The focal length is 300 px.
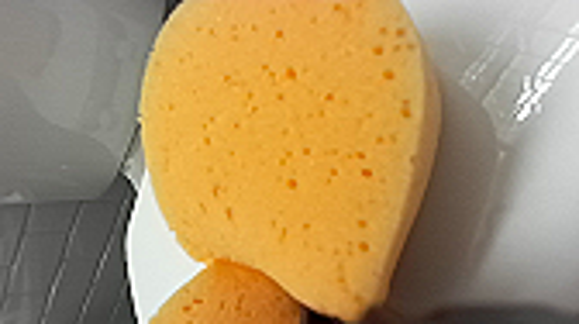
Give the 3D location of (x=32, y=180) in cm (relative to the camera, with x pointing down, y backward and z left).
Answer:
(2.0, -36.9, 30.7)

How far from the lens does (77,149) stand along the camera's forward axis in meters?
0.37

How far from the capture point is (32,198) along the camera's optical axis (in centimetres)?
39.8

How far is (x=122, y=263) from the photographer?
0.76 metres

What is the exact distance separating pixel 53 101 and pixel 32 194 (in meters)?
0.15

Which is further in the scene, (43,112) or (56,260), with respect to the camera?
(56,260)

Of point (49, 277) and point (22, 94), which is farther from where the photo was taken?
point (49, 277)

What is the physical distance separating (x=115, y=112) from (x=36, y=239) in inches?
16.63

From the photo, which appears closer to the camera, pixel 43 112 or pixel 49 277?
pixel 43 112

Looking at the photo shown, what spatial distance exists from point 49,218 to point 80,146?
1.104 ft

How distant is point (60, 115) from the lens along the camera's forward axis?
0.34 metres

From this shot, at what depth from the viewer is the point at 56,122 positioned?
1.108 feet

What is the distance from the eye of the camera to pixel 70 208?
2.008 feet

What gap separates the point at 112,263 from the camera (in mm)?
744

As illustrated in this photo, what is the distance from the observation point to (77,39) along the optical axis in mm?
318

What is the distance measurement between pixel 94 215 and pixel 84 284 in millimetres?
205

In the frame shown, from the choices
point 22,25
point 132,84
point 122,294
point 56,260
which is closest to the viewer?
point 22,25

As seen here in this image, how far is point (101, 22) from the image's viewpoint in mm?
329

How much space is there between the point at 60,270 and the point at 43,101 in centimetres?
51.8

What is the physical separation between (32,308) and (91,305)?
0.412 feet

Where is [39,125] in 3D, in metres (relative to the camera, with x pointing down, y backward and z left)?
(-0.043, -0.329, 0.266)

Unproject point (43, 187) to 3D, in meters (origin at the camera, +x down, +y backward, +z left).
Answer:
(0.030, -0.387, 0.308)

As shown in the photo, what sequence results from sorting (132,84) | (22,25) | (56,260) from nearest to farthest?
(22,25), (132,84), (56,260)
